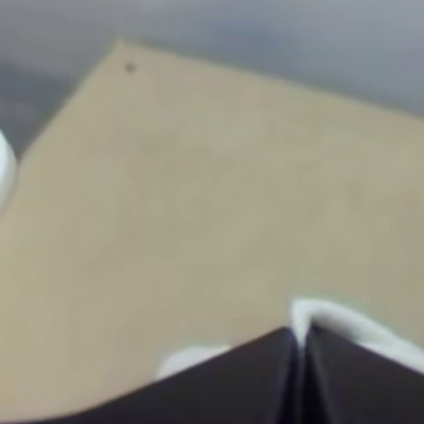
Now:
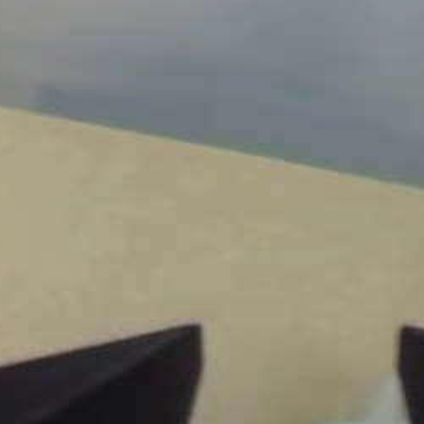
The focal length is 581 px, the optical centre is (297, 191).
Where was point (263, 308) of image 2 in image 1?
[340, 168]
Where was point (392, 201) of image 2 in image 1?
[405, 123]
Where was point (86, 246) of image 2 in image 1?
[239, 133]
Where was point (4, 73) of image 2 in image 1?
[109, 28]
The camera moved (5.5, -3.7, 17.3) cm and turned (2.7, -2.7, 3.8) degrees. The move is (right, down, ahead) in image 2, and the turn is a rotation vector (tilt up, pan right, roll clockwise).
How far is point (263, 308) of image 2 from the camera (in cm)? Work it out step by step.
Same point in image 1: (340, 168)
Lens distortion: small
Without the rotation = (340, 168) rotated by (-2.7, 2.7, -3.8) degrees = (367, 192)
Parallax in y = 192 - 308 = -116 px
Pixels from centre = 192 - 191 = 1 px
Depth = (focal length * move down - pixels from centre * move ahead) / parallax = (581 * (-3.7) - 1 * 17.3) / (-116) = (-2149.7 - 17.3) / (-116) = -2167 / (-116) = 18.7 cm
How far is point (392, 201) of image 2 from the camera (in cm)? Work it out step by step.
Same point in image 1: (405, 123)
Lens distortion: small
Without the rotation = (405, 123) rotated by (-2.7, 2.7, -3.8) degrees = (429, 142)
Parallax in y = 142 - 201 = -59 px
Pixels from centre = 142 - 191 = -49 px
Depth = (focal length * move down - pixels from centre * move ahead) / parallax = (581 * (-3.7) - (-49) * 17.3) / (-59) = (-2149.7 - (-847.7)) / (-59) = -1302 / (-59) = 22.1 cm
